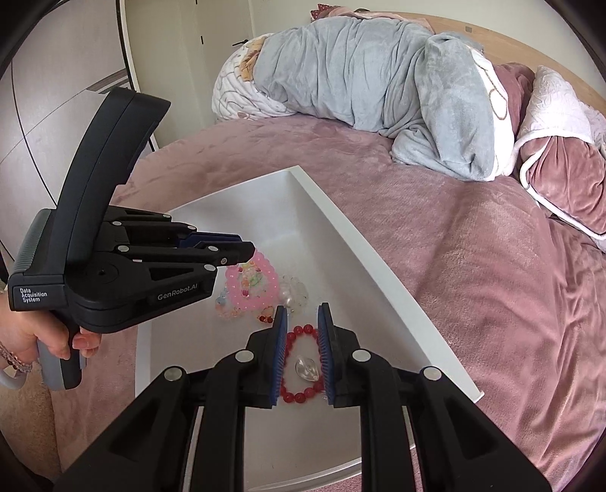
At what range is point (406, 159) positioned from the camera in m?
0.471

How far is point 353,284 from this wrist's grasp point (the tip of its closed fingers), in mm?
66

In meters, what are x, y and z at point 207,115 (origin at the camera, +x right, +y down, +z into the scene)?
(-1.074, -1.532, 2.146)

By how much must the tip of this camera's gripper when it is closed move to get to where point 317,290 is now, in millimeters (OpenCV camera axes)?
(16, 7, 133)

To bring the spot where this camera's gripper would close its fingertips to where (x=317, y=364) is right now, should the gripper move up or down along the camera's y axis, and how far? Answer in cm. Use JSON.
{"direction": "down", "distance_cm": 6.9}

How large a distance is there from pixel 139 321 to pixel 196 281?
3.8 cm

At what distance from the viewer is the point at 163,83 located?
152.1 cm

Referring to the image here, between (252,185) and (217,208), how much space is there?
2.08 inches

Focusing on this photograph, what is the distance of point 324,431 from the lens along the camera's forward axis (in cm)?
15.5

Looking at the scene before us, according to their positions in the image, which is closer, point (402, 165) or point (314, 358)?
point (314, 358)

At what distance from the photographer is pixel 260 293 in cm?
26.6

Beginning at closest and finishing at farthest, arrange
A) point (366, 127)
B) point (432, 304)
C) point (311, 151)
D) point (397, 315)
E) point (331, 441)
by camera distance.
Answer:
point (397, 315), point (331, 441), point (432, 304), point (311, 151), point (366, 127)

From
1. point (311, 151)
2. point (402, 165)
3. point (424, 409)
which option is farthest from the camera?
point (311, 151)

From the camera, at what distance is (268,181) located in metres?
0.276

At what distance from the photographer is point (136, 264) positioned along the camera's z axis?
9.4 centimetres

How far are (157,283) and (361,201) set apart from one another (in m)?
0.334

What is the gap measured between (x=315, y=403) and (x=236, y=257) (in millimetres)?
144

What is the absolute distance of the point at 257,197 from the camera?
0.285 metres

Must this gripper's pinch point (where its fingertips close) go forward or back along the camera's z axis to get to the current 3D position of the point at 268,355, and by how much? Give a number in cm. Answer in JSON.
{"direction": "back", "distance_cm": 4.6}

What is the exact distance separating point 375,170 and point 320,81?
0.385 metres

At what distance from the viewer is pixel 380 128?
60.6 cm

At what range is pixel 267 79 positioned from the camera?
2.083 ft

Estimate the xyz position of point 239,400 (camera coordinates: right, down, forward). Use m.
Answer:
(-0.020, 0.048, 0.062)

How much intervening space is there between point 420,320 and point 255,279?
208 millimetres

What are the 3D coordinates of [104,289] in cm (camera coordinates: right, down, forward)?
(-8.1, 1.6, 6.9)

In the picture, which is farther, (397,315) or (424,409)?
(397,315)

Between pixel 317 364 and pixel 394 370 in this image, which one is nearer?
pixel 394 370
